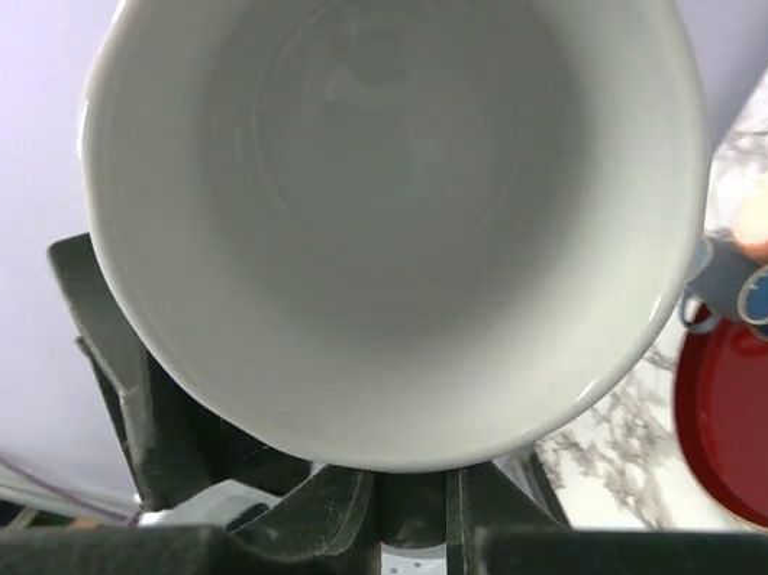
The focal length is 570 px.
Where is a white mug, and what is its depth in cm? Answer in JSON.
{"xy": [397, 228], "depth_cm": 15.4}
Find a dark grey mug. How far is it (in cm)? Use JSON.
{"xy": [719, 274], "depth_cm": 49.8}
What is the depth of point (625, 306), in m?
0.105
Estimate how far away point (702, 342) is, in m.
0.584
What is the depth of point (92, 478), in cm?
81.3
